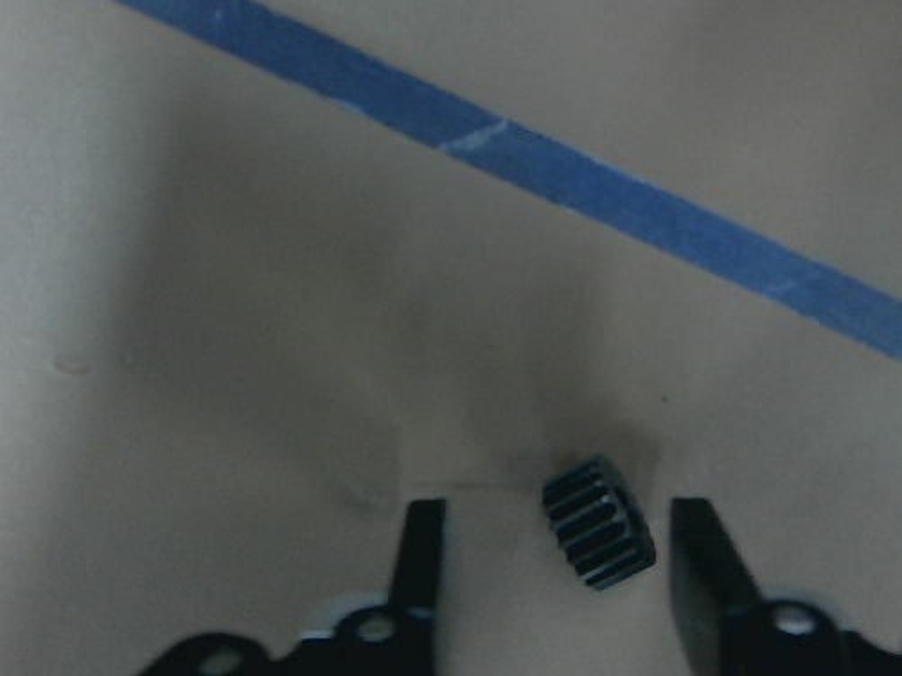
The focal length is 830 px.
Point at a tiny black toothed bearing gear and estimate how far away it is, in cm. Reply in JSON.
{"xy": [599, 524], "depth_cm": 14.8}
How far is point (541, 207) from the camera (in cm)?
14.8
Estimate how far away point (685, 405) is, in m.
0.156
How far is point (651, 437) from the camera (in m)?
0.158
